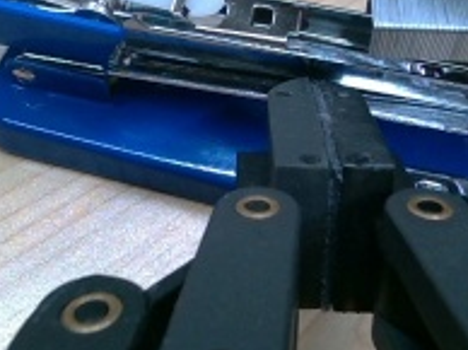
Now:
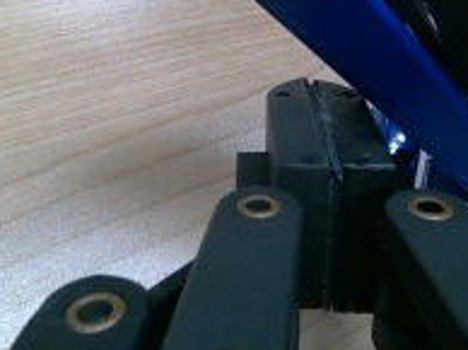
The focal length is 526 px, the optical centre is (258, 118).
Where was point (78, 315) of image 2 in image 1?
on the gripper
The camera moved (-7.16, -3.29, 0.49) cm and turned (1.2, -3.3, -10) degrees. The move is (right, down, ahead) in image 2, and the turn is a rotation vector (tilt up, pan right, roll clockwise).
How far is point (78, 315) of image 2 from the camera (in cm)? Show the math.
In image 1: it moves with the camera, so can't triangulate
Estimated depth: about 4.2 cm
